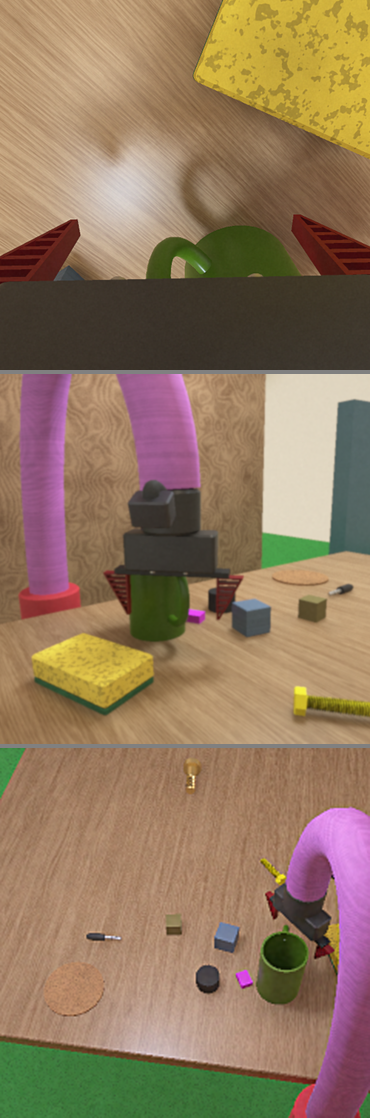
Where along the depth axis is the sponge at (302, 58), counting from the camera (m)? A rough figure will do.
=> 0.11
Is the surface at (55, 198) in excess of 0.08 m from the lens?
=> Yes.
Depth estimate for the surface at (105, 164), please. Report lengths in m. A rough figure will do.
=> 0.15
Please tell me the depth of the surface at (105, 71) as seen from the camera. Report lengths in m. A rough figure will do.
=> 0.14
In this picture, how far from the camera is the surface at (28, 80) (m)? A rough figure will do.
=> 0.14
